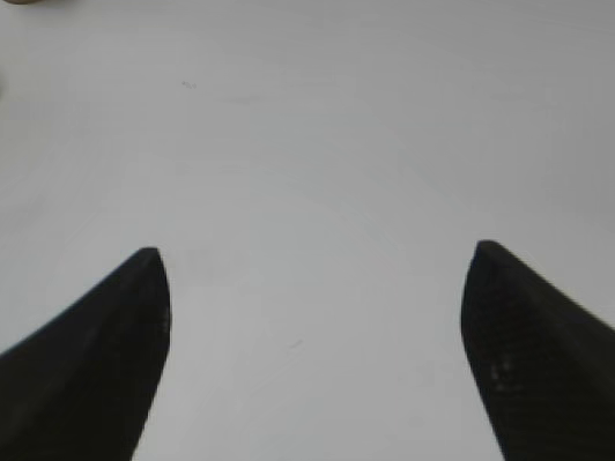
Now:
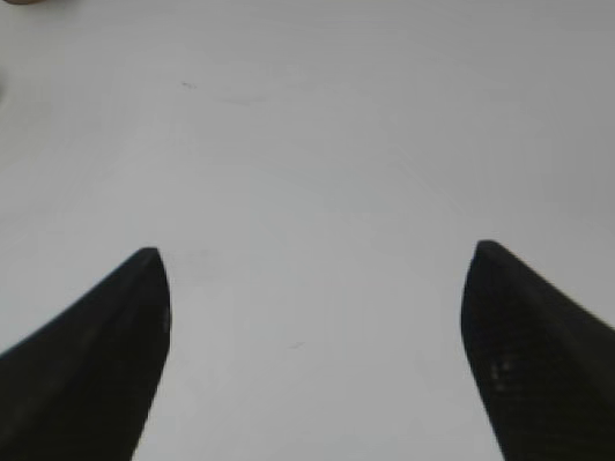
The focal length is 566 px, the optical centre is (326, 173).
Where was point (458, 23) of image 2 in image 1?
[457, 23]
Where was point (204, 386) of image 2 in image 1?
[202, 386]
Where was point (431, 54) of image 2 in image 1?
[431, 54]
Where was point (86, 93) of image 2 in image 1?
[84, 92]
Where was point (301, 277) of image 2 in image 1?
[299, 277]
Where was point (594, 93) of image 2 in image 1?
[594, 92]
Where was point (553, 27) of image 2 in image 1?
[552, 26]
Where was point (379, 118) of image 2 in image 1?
[379, 117]
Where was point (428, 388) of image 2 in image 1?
[427, 388]
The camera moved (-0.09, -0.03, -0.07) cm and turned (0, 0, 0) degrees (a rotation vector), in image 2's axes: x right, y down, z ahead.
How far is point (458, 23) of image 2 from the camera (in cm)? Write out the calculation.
Match in image 1: (457, 23)
Lens distortion: small
Without the rotation = (457, 23) rotated by (0, 0, 0) degrees = (457, 23)
Shift in x = 457 - 458 = -1 px, too small to triangulate
Estimated depth: about 49.5 cm
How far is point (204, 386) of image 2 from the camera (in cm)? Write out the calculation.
Match in image 1: (202, 386)
Lens distortion: small
Without the rotation = (202, 386) rotated by (0, 0, 0) degrees = (202, 386)
Shift in x = 202 - 204 = -2 px, too small to triangulate
Estimated depth: about 30.6 cm
